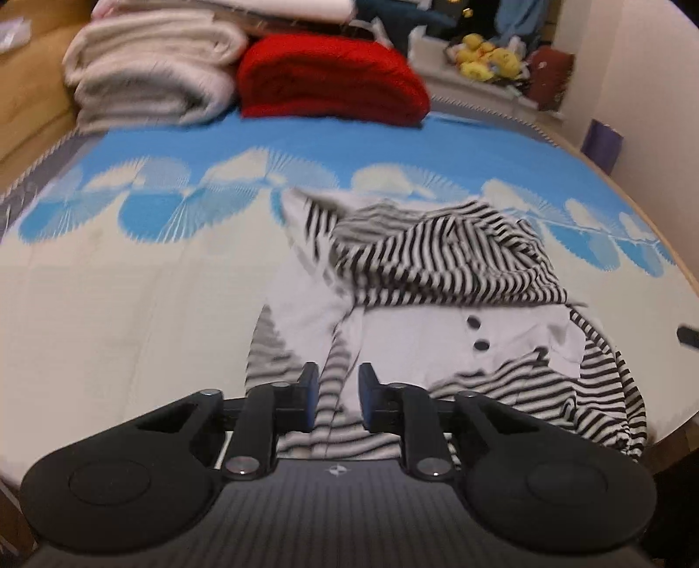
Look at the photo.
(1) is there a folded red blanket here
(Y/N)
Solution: Y
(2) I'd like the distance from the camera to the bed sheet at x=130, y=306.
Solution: 35.3 centimeters
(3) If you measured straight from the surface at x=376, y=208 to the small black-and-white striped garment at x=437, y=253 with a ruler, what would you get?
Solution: 12.5 centimeters
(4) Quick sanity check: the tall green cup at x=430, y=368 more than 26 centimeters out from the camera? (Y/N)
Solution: I don't see a tall green cup.
